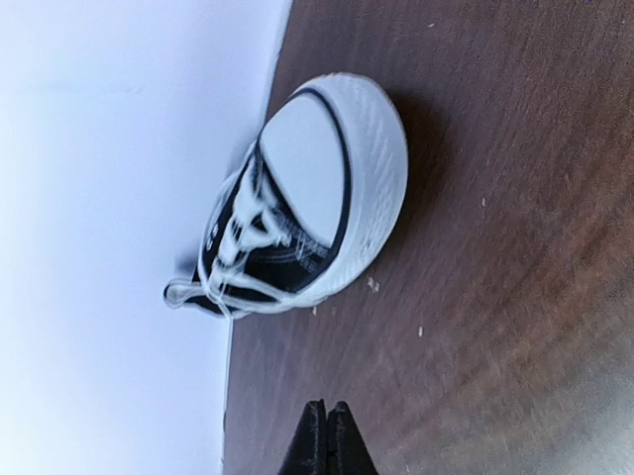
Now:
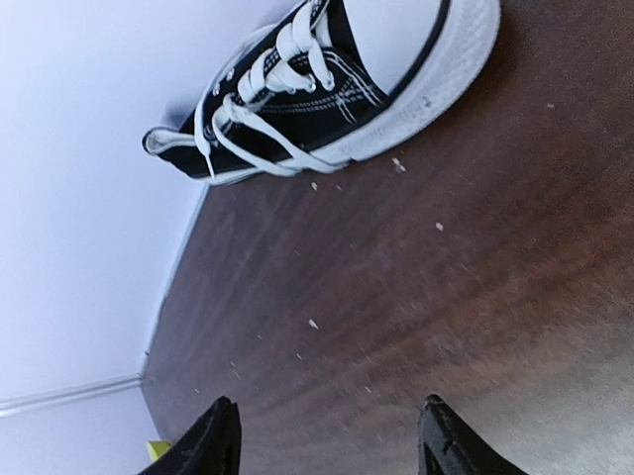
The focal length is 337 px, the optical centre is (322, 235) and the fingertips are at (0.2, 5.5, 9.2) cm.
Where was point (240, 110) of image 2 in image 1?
[228, 274]
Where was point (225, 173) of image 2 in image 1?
[239, 315]
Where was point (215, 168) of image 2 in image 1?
[230, 309]
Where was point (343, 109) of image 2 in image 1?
[302, 263]
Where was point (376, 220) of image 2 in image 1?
[371, 333]
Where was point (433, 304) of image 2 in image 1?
[435, 396]
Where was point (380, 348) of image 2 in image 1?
[406, 437]
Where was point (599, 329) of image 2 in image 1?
[583, 389]
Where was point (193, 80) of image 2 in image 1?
[192, 227]
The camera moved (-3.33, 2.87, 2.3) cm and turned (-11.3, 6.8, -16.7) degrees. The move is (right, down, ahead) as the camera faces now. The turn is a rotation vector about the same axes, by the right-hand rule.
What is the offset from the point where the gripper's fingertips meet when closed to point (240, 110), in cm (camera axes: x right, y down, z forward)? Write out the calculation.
Same point in image 1: (228, 274)
Lens distortion: too large to triangulate
Depth by eye ≈ 14.6 cm
Right of the camera ≈ -3.8 cm
Down from the camera ≈ -5.8 cm
Offset = (right, down, depth) - fingertips = (-3.8, -5.8, 14.6) - (0.2, 5.5, 9.2) = (-4.0, -11.3, 5.4) cm
Between the fingers? no
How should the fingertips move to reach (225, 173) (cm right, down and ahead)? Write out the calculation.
Same point in image 1: (239, 315)
Lens distortion: too large to triangulate
Depth by eye ≈ 21.7 cm
Right of the camera ≈ -6.5 cm
Down from the camera ≈ -4.2 cm
Offset = (right, down, depth) - fingertips = (-6.5, -4.2, 21.7) - (0.2, 5.5, 9.2) = (-6.7, -9.7, 12.5) cm
Between the fingers? no
